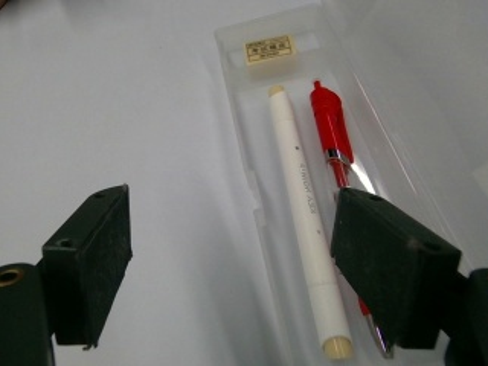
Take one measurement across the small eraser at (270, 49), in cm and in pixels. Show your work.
Physical size ≈ 3.0 cm
Opposite edges: (246, 54), (293, 45)
Size in the image = √((293 − 246)² + (54 − 45)²) = 48 px
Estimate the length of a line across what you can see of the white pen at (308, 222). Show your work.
Physical size ≈ 1.2 cm
Opposite edges: (295, 226), (320, 220)
Size in the image = √((320 − 295)² + (226 − 220)²) = 26 px
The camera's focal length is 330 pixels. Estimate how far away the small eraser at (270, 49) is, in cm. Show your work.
Depth = focal length × physical size / size in the image = 330 × 3.0 / 48 = 20.6 cm
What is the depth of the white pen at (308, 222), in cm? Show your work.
Depth = focal length × physical size / size in the image = 330 × 1.2 / 26 = 15.2 cm
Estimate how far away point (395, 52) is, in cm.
20.8
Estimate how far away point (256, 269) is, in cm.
16.2
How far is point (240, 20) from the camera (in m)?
0.257
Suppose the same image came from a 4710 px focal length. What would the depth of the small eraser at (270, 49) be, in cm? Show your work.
Depth = focal length × physical size / size in the image = 4710 × 3.0 / 48 = 294.4 cm
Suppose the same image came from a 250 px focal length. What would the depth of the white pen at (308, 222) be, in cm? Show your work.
Depth = focal length × physical size / size in the image = 250 × 1.2 / 26 = 11.5 cm
